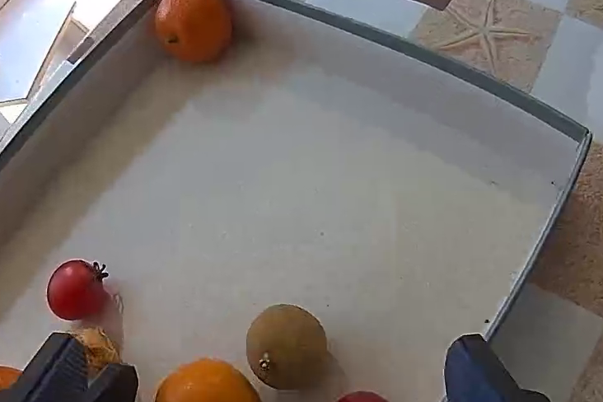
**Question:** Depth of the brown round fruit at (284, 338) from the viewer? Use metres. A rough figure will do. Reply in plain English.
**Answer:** Roughly 0.15 m from the viewpoint.

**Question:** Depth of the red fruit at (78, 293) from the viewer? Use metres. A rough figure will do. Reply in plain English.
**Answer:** Roughly 0.18 m from the viewpoint.

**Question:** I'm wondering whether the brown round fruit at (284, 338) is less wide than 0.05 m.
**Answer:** yep

